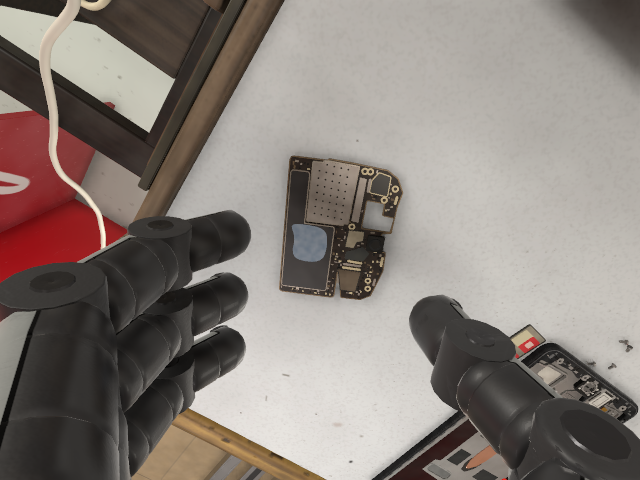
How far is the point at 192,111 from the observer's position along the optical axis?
165 millimetres

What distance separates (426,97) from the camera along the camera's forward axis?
6.27 inches

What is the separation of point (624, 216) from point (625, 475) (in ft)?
0.471

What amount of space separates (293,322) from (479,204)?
11.2cm

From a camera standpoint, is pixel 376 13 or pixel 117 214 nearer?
pixel 376 13

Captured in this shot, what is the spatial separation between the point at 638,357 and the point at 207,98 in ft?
0.839

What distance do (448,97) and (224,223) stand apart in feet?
0.356

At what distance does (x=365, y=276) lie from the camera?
0.192 metres

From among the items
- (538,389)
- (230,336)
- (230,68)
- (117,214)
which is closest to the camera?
(538,389)

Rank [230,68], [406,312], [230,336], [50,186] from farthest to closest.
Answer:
[50,186]
[406,312]
[230,68]
[230,336]

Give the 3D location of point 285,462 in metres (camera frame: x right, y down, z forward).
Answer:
(-0.023, 0.147, 0.251)

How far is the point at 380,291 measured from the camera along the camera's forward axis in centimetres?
19.7

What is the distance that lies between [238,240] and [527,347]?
17.3 centimetres

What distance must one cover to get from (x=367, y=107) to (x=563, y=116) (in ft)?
0.269

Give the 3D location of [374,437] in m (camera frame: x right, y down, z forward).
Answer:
(0.034, 0.124, 0.239)

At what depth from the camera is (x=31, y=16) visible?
84.1 centimetres

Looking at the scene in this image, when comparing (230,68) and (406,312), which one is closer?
(230,68)

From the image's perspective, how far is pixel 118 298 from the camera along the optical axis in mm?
78

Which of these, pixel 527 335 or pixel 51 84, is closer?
pixel 527 335

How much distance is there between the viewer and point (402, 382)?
0.724ft

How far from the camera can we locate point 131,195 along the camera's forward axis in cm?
99.5

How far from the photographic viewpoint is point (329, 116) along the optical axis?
6.47 inches

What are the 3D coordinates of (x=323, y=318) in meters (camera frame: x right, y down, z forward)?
(0.002, 0.043, 0.206)
